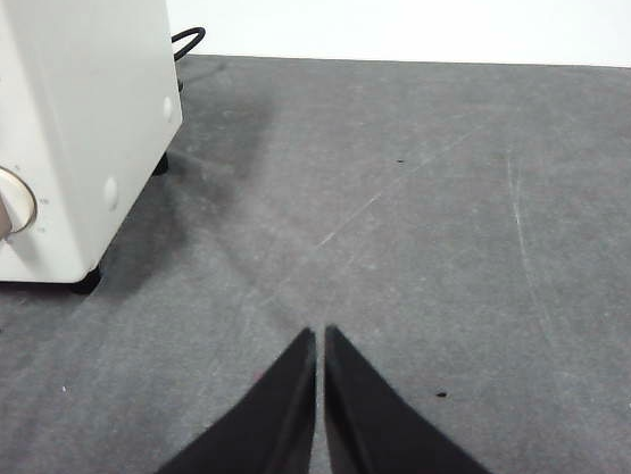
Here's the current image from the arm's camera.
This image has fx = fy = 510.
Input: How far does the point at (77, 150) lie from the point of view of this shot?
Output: In this image, the depth of the point at (77, 150) is roughly 24.7 centimetres.
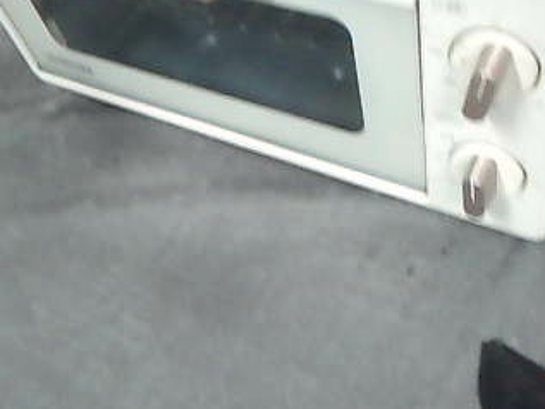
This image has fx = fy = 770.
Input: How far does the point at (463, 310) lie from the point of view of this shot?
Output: In this image, the depth of the point at (463, 310) is roughly 43.3 centimetres.
